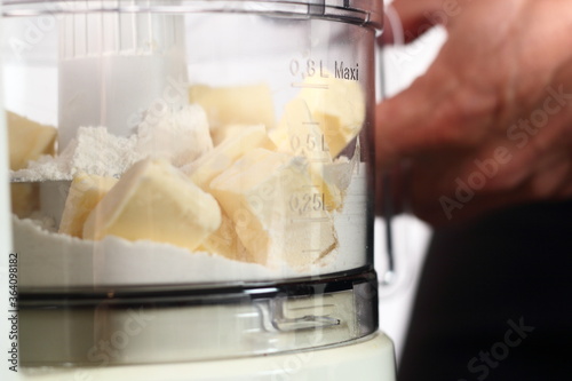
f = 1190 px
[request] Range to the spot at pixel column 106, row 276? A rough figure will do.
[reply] 439 millimeters
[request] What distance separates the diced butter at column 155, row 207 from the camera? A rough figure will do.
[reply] 430 millimeters
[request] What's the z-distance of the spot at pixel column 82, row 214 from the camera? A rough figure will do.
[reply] 441 millimeters
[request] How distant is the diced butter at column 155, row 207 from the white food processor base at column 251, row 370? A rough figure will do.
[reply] 68 millimeters
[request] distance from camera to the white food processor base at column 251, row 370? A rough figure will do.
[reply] 432 millimeters
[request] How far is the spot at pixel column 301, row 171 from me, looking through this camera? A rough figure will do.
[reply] 460 millimeters
